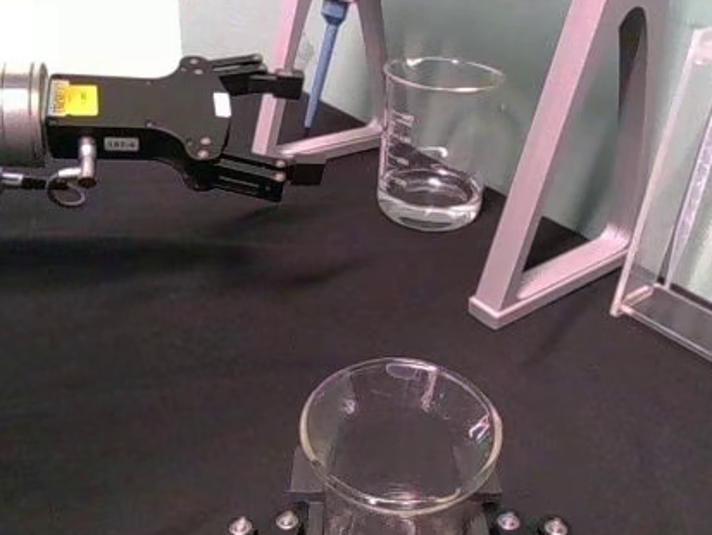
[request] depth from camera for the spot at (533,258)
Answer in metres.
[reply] 0.51 m from the camera.
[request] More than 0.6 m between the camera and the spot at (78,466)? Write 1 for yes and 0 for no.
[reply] 0
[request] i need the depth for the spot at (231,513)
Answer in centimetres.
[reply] The camera is 30 cm from the spot at (231,513).
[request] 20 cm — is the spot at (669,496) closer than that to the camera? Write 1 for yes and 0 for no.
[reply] 0
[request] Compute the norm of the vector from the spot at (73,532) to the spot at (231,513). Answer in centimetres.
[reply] Straight line: 7 cm.
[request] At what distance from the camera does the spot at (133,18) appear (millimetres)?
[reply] 1013 mm, roughly.
